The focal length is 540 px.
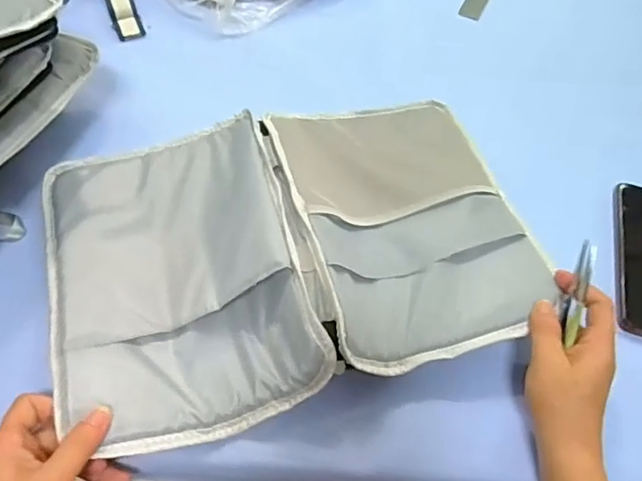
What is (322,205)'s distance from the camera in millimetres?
483

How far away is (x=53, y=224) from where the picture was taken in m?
0.48

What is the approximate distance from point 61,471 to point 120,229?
0.673 feet

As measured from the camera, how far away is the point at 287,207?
46.2cm

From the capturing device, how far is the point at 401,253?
48.4cm

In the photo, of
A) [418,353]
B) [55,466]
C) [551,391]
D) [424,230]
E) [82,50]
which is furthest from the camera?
[82,50]

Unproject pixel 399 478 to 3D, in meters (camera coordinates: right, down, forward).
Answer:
(0.059, 0.176, 0.418)

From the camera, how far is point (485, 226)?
1.600 ft

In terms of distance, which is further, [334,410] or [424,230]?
[424,230]

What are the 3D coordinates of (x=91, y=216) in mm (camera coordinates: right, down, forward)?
(-206, -22, 485)

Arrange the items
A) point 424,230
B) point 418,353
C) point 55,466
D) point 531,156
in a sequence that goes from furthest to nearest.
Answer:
point 531,156 > point 424,230 > point 418,353 > point 55,466

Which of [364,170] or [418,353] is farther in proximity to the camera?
[364,170]

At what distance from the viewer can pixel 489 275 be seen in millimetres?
465

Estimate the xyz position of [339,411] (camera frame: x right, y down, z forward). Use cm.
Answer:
(1.4, 12.9, 42.0)

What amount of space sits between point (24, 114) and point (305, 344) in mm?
333

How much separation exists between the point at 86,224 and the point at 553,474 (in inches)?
16.44

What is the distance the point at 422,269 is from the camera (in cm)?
47.4

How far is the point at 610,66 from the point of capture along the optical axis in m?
0.70

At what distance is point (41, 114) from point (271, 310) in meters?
0.28

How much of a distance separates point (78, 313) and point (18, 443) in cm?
10.2

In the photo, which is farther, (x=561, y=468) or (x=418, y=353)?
(x=418, y=353)

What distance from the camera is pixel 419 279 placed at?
0.47 metres

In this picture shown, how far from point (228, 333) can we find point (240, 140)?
0.19 meters
